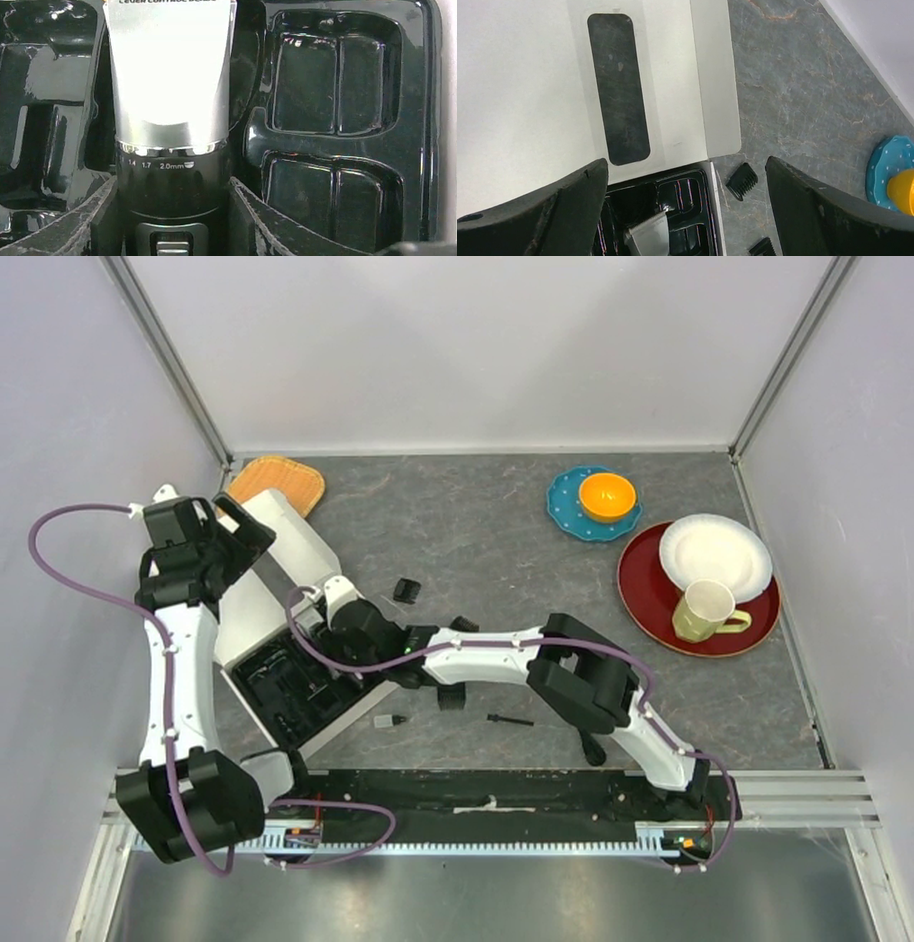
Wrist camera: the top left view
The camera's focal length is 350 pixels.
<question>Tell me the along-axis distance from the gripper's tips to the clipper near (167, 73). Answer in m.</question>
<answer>0.005 meters</answer>
